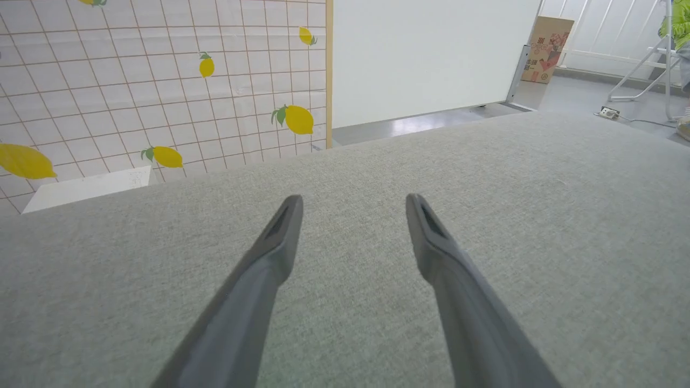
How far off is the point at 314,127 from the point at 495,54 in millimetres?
989

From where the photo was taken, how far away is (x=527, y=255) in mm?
141

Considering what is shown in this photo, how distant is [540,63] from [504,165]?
2460 mm

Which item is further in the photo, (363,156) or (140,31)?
(140,31)

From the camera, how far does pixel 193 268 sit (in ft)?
0.421

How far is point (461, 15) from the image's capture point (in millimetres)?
1001

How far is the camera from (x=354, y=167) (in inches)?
8.86

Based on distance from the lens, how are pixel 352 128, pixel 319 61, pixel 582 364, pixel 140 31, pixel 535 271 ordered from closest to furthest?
1. pixel 582 364
2. pixel 535 271
3. pixel 140 31
4. pixel 319 61
5. pixel 352 128

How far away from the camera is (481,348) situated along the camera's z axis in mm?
56

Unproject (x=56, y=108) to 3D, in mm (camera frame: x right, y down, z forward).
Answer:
(-551, -145, 478)

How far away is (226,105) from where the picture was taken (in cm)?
62.6

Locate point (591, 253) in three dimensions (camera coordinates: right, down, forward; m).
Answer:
(0.142, 0.040, 0.144)

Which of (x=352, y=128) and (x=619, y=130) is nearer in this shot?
(x=619, y=130)

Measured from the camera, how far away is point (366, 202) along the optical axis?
179 mm

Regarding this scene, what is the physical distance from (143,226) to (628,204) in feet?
1.098

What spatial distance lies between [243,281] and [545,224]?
18.2 cm

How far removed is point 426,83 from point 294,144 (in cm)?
66.7

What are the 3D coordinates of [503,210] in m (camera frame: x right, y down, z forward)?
(0.107, 0.018, 0.175)

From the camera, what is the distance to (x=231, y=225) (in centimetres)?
15.7

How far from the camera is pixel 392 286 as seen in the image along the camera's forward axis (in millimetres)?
122

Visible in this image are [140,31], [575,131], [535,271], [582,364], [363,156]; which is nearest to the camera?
[582,364]

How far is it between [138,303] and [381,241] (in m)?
0.118

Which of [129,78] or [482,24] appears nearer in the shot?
[129,78]
